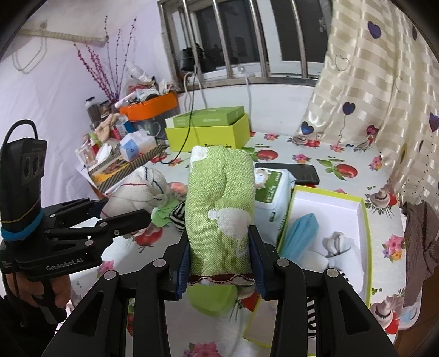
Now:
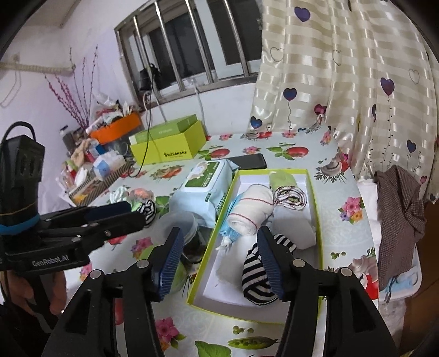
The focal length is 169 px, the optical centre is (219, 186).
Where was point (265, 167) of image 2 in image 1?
[318, 182]
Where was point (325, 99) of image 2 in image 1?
[379, 121]
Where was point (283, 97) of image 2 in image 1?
[342, 110]
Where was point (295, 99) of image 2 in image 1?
[352, 115]
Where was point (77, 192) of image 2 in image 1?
[98, 169]
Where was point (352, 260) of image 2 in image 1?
[385, 297]
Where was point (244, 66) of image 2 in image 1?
[303, 66]
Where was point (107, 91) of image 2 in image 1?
[143, 66]
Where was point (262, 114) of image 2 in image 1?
[316, 121]
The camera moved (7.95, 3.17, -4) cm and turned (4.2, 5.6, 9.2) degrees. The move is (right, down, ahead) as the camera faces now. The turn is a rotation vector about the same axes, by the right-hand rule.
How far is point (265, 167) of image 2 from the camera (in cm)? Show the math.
Match in image 1: (318, 182)
Lens distortion: too large to triangulate
Depth by eye ≈ 40.7 cm
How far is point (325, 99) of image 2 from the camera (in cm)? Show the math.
Match in image 1: (379, 121)
Lens distortion: too large to triangulate
Depth by eye ≈ 39.5 cm
